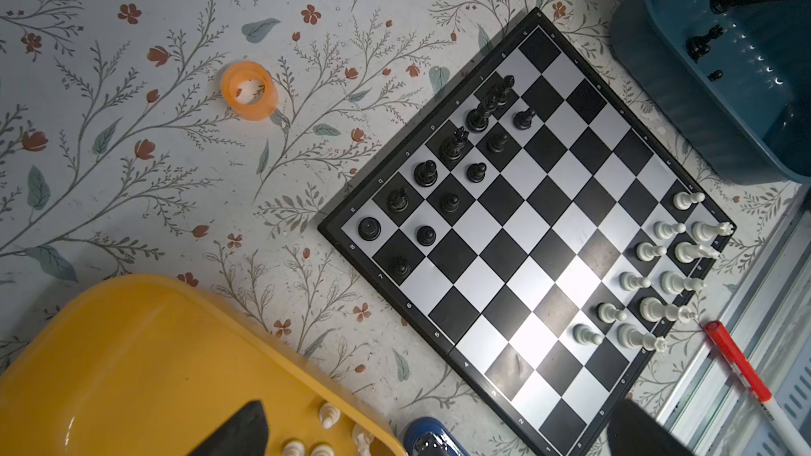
In this wrist-cam shot, is the board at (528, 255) right of the fingers? (yes/no)
Yes.
Looking at the image, how far left or right of the fingertips is the yellow tray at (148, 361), in centimetres?
21.0 centimeters to the left, more or less.
Is the white chessman at (632, 338) inside 10 centimeters of the manipulator's finger tips? (yes/no)
No.
